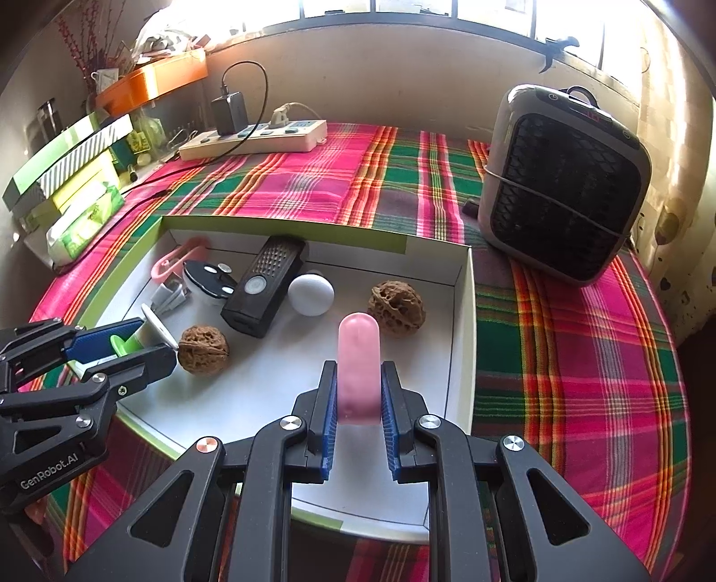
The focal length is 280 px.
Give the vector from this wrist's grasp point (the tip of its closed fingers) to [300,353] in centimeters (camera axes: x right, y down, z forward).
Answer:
(-3.1, -0.8, 1.5)

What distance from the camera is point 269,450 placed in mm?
65

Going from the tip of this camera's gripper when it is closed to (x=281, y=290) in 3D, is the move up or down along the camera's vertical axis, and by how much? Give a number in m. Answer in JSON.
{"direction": "up", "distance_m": 0.042}

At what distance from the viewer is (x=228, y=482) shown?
0.201 feet

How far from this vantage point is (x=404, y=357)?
14.2cm

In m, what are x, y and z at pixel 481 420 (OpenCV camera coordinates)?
(0.063, 0.061, 0.120)

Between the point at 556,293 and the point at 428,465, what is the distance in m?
0.173

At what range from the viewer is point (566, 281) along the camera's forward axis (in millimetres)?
163

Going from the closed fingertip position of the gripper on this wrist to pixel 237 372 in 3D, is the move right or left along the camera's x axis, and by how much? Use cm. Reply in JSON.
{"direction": "left", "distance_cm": 6.6}

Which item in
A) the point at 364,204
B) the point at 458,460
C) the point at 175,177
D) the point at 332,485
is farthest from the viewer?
the point at 175,177

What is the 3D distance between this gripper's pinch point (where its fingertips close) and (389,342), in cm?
2.8

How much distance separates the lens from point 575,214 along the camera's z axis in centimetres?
12.7

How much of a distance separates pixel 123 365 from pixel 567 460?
9.08 inches

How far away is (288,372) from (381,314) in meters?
0.057

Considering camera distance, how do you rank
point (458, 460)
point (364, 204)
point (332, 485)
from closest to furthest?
point (458, 460) → point (332, 485) → point (364, 204)

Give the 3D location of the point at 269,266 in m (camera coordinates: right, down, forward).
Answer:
(-0.051, -0.019, 0.154)

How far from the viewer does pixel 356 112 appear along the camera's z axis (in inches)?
16.74

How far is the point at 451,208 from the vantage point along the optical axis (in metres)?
0.230

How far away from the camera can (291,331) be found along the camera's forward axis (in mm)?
153

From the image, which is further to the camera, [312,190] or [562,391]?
[312,190]

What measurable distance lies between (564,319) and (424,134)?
0.341 metres

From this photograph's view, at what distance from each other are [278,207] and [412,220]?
0.396 feet

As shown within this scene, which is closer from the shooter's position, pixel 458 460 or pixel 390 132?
pixel 458 460

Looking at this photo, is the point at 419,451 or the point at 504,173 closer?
the point at 419,451

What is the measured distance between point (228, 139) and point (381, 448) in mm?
423

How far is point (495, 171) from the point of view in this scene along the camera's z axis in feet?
0.496

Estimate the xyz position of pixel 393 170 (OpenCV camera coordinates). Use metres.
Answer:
(0.041, -0.142, 0.277)
